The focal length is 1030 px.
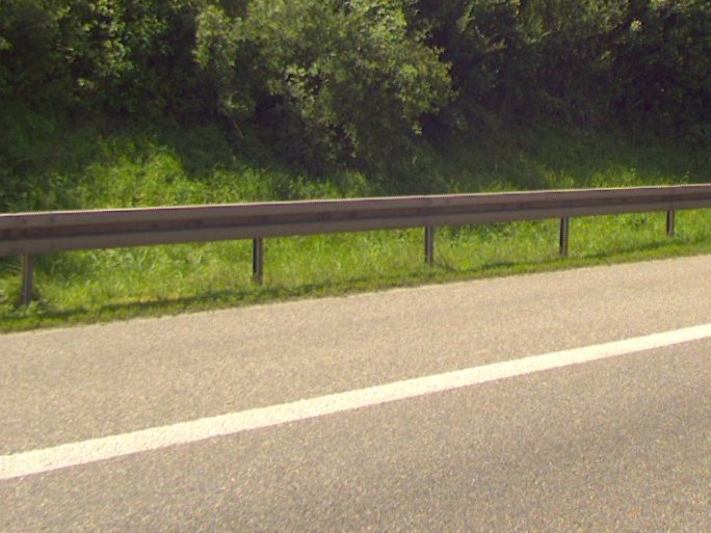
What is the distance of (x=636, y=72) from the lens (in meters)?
19.4

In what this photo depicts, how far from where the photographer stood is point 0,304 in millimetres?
8132

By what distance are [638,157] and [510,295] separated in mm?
10149

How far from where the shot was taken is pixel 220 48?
13022 mm

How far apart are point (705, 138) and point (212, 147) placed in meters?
11.1

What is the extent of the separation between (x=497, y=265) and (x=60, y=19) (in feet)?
22.1

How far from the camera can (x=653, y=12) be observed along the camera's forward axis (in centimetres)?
1818

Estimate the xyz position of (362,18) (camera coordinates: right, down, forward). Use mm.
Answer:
(100, -3307, 14081)

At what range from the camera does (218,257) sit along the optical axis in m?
11.4

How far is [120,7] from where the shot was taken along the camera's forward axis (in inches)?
509

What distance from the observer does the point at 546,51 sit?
18011 millimetres

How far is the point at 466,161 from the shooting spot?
15.7 meters

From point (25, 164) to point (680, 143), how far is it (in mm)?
12744

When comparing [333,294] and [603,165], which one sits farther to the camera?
[603,165]

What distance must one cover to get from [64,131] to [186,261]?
2.67 metres

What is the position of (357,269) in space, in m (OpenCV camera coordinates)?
(0.03, 0.02, 9.99)

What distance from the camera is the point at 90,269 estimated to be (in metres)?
10.3

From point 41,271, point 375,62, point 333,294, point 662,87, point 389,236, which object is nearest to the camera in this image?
point 41,271

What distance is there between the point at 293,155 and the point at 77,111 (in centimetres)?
280

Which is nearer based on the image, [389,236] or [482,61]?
[389,236]

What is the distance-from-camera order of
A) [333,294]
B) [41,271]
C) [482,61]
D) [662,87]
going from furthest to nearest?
[662,87] → [482,61] → [333,294] → [41,271]

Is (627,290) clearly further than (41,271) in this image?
Yes

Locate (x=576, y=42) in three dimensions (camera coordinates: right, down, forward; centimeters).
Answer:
(405, -393, 1832)
